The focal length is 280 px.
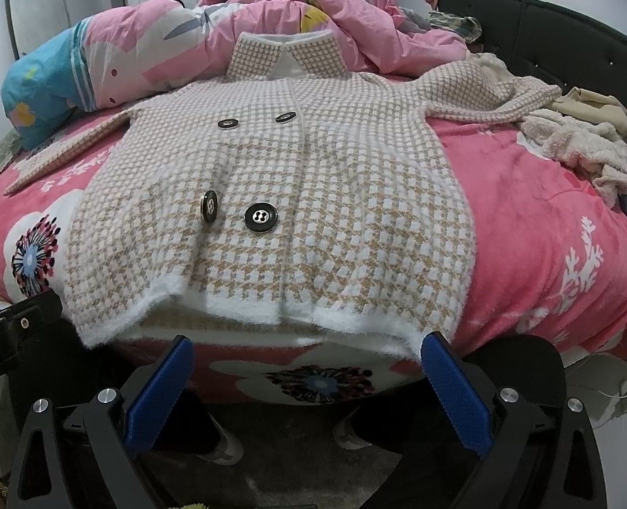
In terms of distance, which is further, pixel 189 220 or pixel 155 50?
pixel 155 50

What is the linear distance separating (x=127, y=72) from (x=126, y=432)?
0.737 meters

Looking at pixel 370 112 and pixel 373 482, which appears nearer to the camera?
pixel 370 112

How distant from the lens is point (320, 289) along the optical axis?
207 millimetres

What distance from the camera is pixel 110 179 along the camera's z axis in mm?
266

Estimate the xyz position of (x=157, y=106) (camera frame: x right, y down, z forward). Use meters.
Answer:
(-0.270, -0.264, 0.383)

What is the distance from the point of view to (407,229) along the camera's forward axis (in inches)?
7.83

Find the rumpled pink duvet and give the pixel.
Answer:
[263, 11]

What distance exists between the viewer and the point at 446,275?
0.624 ft

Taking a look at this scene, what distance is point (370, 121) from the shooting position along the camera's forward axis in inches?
13.45

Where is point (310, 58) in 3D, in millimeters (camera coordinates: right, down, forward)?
(-3, -397, 462)

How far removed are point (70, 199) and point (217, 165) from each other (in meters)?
0.242

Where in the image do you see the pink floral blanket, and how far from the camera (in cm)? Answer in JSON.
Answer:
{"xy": [530, 215], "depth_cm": 23.1}

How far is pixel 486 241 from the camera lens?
0.704ft

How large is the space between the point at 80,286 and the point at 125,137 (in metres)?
0.268

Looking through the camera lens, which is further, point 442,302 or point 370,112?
point 370,112

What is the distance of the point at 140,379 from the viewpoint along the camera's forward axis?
72 mm

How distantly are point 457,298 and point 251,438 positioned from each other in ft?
1.917

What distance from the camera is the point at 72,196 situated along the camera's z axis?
27.3 centimetres

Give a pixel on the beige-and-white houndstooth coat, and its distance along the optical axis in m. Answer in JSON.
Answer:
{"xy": [308, 197], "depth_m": 0.235}
